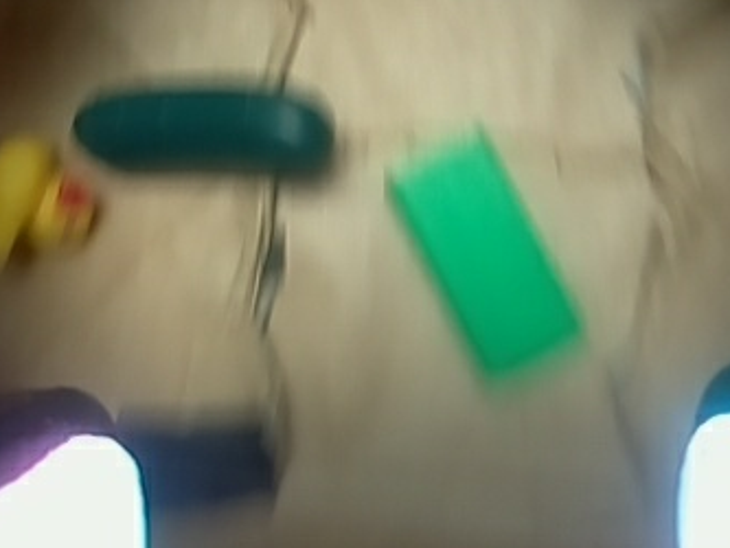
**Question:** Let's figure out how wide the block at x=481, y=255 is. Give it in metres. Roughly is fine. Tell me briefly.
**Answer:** The true width of the block at x=481, y=255 is 0.03 metres.

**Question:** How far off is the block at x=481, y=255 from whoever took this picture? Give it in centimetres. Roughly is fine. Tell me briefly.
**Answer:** The block at x=481, y=255 lies at roughly 20 centimetres from the camera.

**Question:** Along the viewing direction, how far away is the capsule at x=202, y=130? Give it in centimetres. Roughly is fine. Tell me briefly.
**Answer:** The capsule at x=202, y=130 lies at roughly 19 centimetres from the camera.

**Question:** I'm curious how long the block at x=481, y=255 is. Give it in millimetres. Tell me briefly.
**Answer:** The overall length of the block at x=481, y=255 works out to 64 millimetres.

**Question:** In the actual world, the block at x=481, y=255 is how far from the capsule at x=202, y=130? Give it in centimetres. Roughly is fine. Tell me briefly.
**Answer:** Measured point to point, the block at x=481, y=255 and the capsule at x=202, y=130 are 8 centimetres apart.

